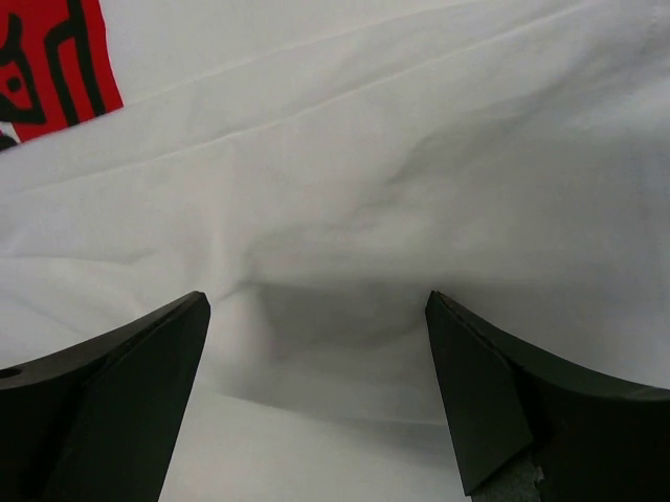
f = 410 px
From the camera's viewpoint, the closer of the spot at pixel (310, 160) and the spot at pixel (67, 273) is the spot at pixel (310, 160).
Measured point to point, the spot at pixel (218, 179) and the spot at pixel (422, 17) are 9.4 centimetres apart.
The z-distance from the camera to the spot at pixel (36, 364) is 8.2 centimetres.
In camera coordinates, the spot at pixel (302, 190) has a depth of 15.4 centimetres.
